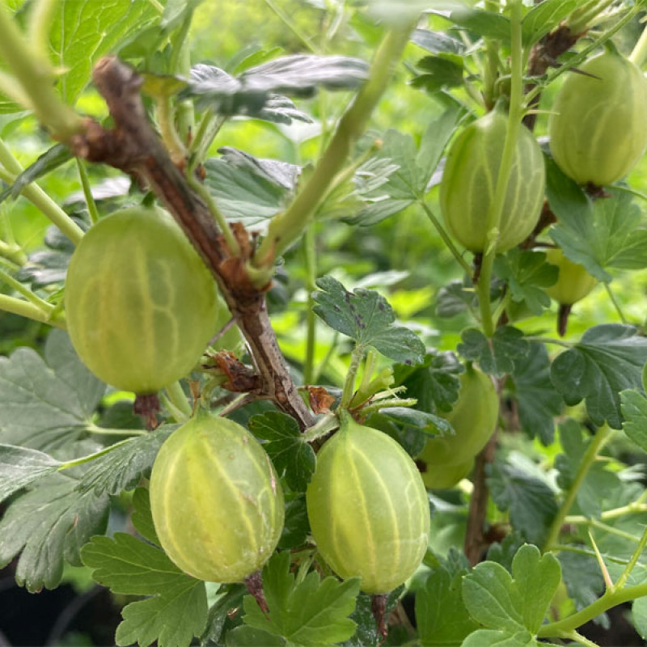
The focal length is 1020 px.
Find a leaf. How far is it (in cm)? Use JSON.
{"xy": [272, 82], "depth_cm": 12.5}
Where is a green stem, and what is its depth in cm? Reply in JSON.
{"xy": [332, 156], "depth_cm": 12.0}
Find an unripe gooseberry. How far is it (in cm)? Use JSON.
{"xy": [139, 301], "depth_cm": 13.4}
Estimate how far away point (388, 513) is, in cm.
15.1
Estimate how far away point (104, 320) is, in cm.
13.5
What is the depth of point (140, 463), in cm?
17.0
